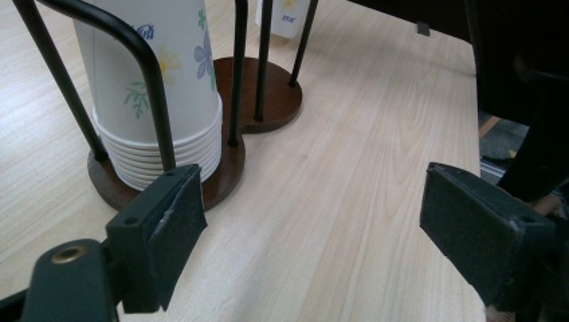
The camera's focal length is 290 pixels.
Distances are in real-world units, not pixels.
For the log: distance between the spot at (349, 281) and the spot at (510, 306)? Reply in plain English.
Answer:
12.4 cm
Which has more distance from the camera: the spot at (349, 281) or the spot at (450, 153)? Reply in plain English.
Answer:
Farther: the spot at (450, 153)
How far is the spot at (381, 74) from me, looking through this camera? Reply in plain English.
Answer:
Close to 35.7 cm.
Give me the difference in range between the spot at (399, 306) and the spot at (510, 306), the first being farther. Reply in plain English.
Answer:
Approximately 11.0 cm.
